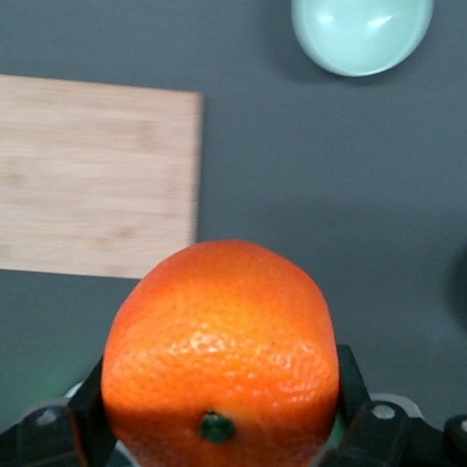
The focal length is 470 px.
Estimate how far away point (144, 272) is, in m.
0.605
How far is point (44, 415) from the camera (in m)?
0.113
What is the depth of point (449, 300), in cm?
65.2
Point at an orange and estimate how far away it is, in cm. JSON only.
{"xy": [222, 370], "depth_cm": 10.8}
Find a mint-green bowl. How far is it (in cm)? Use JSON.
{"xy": [362, 4], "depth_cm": 51.6}
